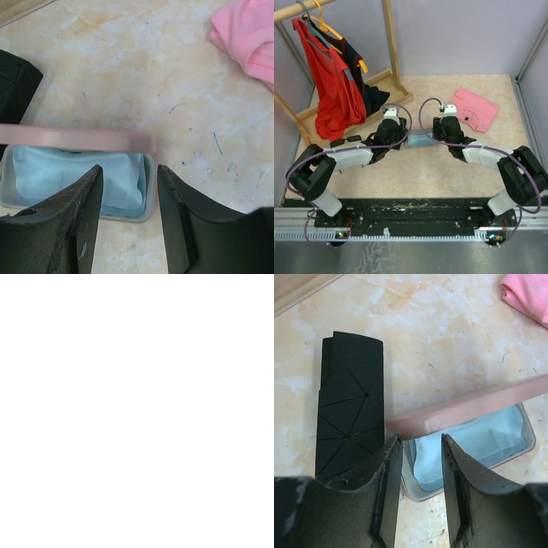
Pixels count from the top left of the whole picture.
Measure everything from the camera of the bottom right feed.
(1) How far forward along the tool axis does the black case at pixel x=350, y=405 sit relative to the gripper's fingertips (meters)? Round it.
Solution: 0.04 m.
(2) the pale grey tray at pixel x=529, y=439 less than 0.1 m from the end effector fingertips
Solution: No.
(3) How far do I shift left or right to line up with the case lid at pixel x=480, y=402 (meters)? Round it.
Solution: 0.04 m right.
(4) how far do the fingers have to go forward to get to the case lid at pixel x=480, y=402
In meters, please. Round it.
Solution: 0.03 m.
